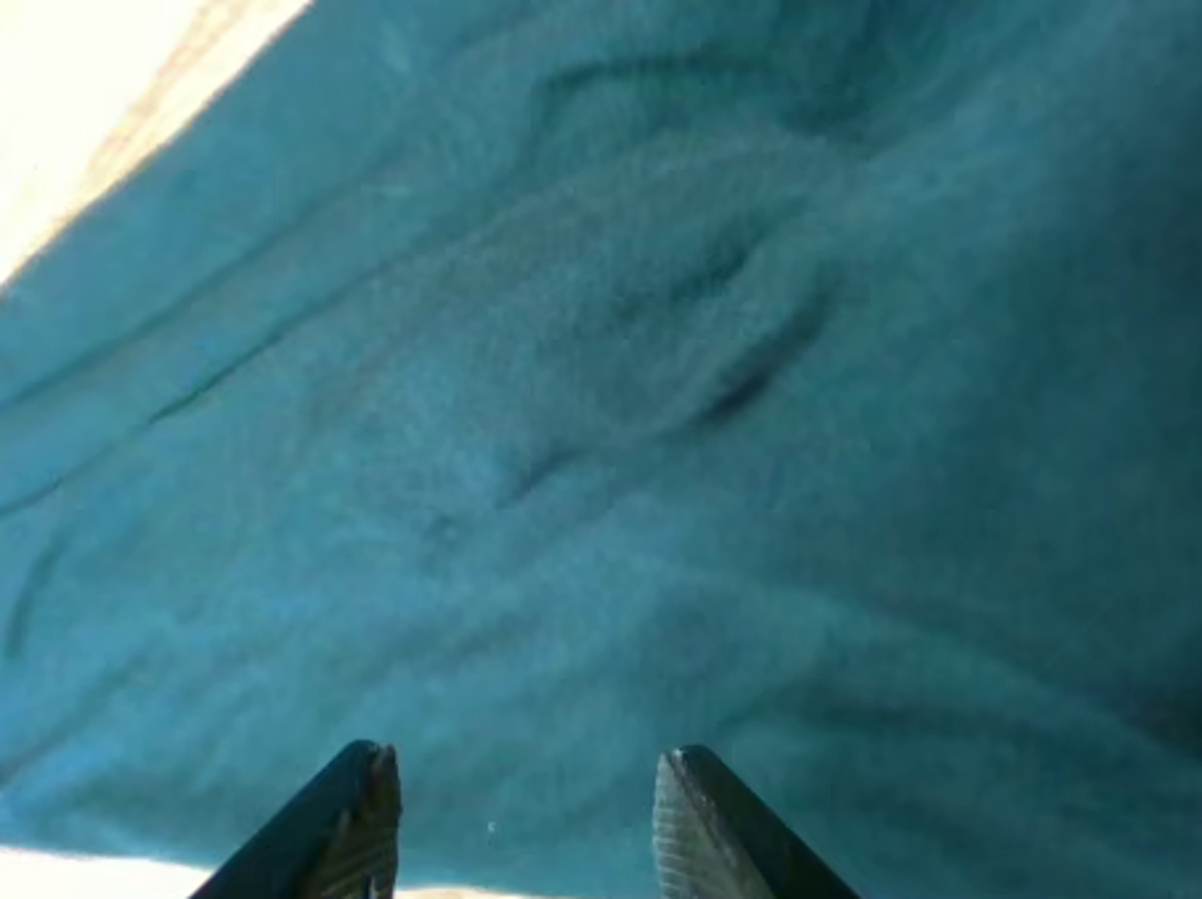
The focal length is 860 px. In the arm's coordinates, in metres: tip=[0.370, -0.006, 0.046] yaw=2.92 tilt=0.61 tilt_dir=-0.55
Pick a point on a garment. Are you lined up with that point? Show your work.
Garment: at (675, 372)
Where the gripper would land, going straight down: (715, 620)
Gap right in the picture ~ -0.009 m
Gap up in the picture ~ 0.039 m
Picture right, in the arm's axes = (cos(yaw), sin(yaw)) = (cos(2.92), sin(2.92)) = (-0.976, 0.220)
Picture up, in the arm's axes = (-sin(yaw), cos(yaw)) = (-0.220, -0.976)
Move = gap right * picture right + gap up * picture up = -0.009 * (-0.976, 0.220) + 0.039 * (-0.220, -0.976) = (0.000, -0.040) m
Target = tip + move = (0.370, -0.006) + (0.000, -0.040) = (0.370, -0.046) m
Length of the move = sqrt(0.000**2 + (-0.040)**2) = 0.040 m
Lined up (within 0.02 m)? 0.040 >= 0.02, so no
